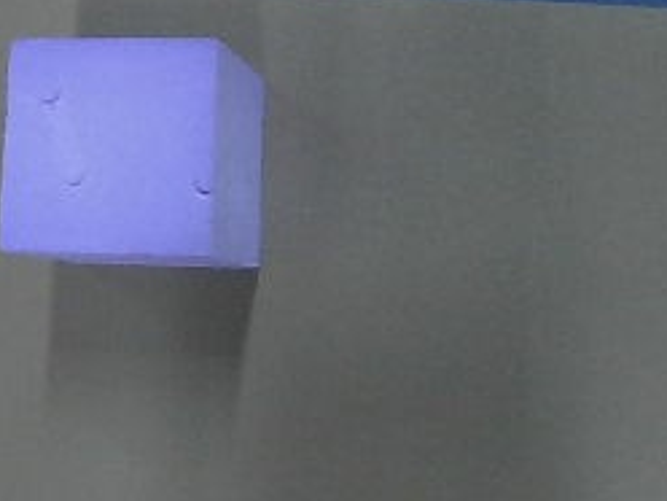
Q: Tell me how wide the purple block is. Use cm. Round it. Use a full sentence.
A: The purple block is roughly 8 centimeters across.
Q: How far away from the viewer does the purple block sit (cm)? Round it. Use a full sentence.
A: The purple block lies at roughly 34 centimeters from the camera.
